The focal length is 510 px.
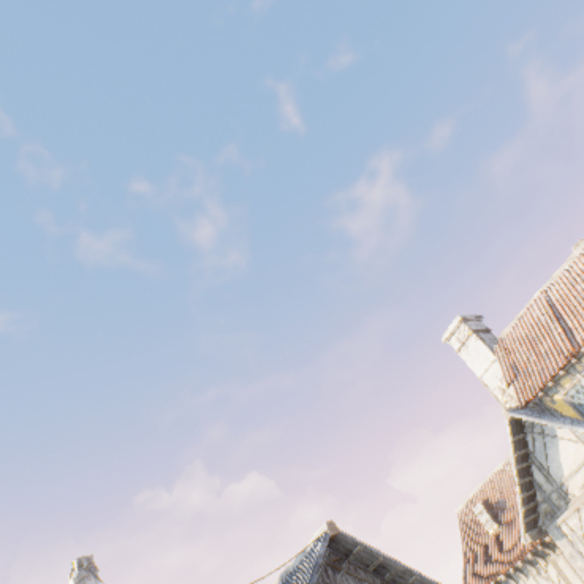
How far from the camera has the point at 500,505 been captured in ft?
65.0

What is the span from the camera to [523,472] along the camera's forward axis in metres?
16.3

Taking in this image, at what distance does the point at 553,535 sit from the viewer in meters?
15.8

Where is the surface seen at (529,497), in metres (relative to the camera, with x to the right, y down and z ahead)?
(7.57, 6.46, 16.24)

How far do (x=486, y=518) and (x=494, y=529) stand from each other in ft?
1.44

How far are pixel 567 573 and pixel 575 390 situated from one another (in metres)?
6.02

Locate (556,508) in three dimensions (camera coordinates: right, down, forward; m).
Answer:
(8.23, 6.65, 15.85)

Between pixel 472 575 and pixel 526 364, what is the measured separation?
8.37 meters

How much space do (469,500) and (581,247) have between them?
1157 centimetres

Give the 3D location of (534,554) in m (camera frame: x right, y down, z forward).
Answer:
(8.10, 8.65, 17.13)

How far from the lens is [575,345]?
1553 centimetres

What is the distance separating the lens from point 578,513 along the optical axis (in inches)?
594

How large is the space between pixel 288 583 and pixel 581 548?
8.88m

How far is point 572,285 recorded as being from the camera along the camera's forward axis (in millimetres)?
17263

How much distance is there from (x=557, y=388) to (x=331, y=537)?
877 centimetres

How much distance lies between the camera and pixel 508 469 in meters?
20.2

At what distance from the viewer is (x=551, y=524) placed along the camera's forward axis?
15.7 m

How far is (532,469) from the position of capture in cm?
1652
